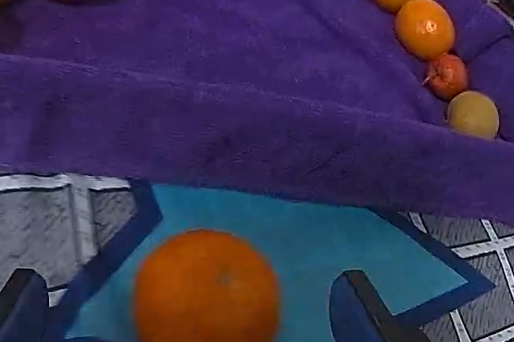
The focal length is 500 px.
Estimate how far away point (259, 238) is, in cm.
15.8
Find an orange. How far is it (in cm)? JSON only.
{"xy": [207, 303], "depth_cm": 11.2}
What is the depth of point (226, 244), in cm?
12.3
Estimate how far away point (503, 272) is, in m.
0.17
